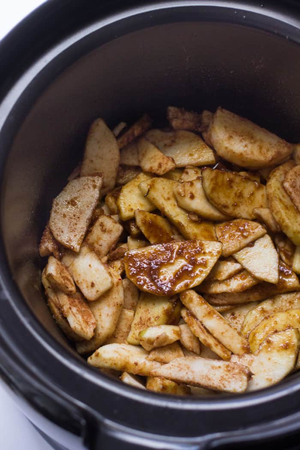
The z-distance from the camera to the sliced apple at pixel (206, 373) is 17.8 in.
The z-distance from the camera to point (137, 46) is 20.0 in.
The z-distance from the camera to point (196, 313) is 19.6 in.
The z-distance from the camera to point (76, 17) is 18.8 in.
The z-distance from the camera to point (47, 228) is 20.8 in.
